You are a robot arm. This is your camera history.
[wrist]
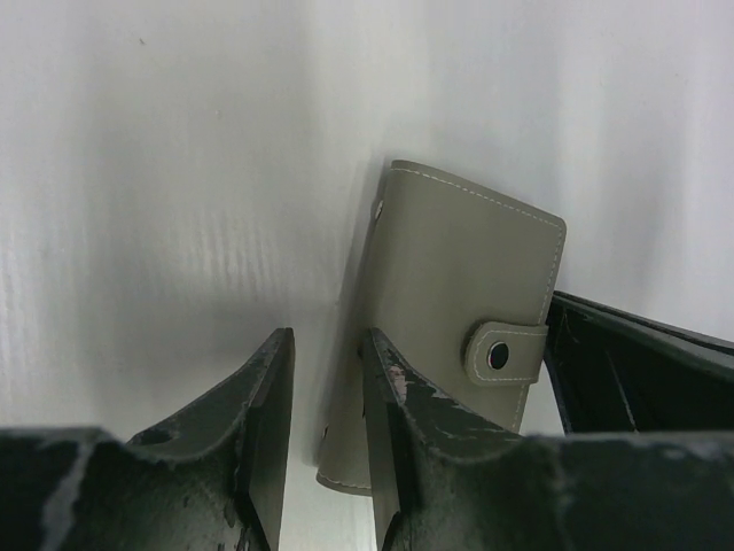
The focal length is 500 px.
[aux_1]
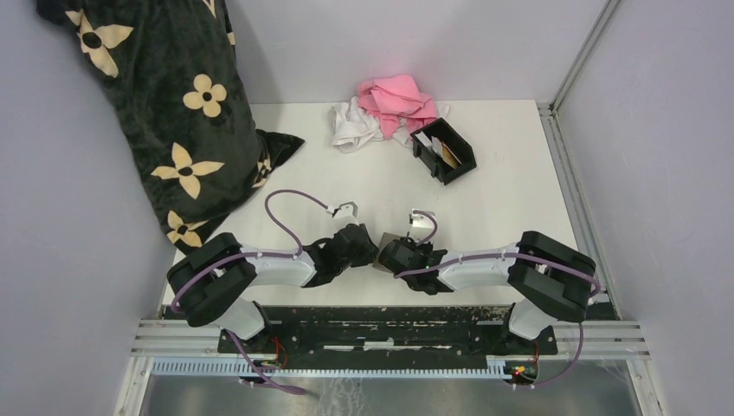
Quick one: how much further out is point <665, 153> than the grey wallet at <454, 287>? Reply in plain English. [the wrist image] 8.7 centimeters more distance.
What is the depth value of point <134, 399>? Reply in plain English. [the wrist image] Depth: 12.9 centimeters.
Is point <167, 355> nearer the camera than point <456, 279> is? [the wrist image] Yes.
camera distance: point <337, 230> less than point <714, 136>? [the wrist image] Yes.
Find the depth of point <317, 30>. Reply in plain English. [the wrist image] I'd say 14.5 centimeters.
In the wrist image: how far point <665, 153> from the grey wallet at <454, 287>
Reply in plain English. It comes to 15.8 centimeters.
